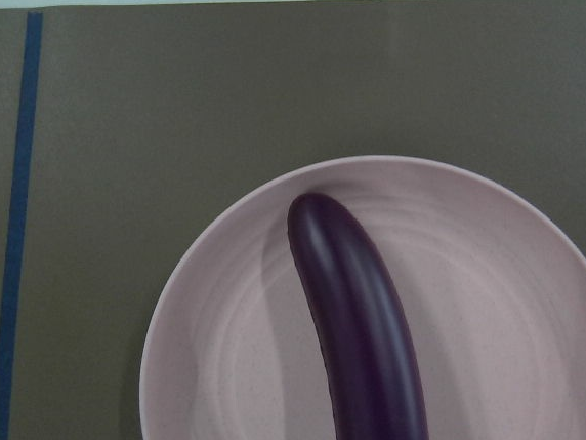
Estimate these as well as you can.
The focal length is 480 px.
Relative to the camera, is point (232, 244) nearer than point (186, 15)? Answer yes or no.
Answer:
Yes
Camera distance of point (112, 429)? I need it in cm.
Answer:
25.7 cm
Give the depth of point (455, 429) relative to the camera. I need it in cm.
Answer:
24.0 cm
